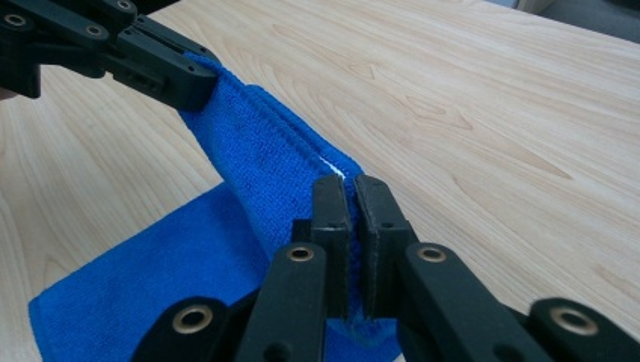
Q: i need the depth for point (x=213, y=17)
Roughly is fine.
A: 41 centimeters
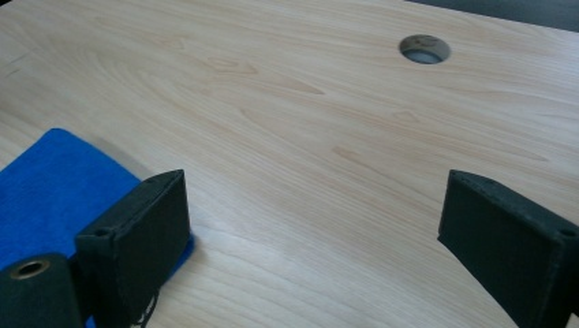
Q: i need the depth for point (x=437, y=130)
Roughly is fine.
A: 24 centimeters
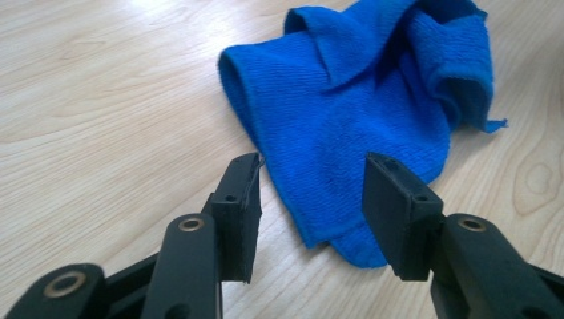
Q: i need the depth for point (x=502, y=67)
Roughly is fine.
A: 22 centimeters
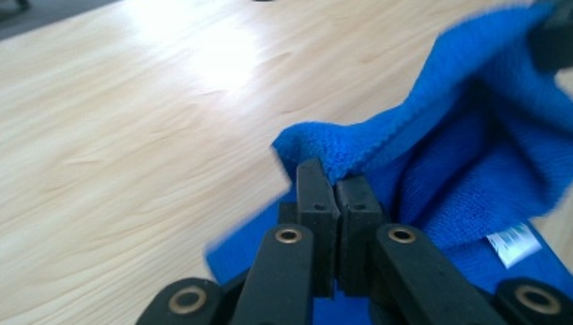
Q: i need the depth for point (x=367, y=100)
Roughly is fine.
A: 24 centimeters
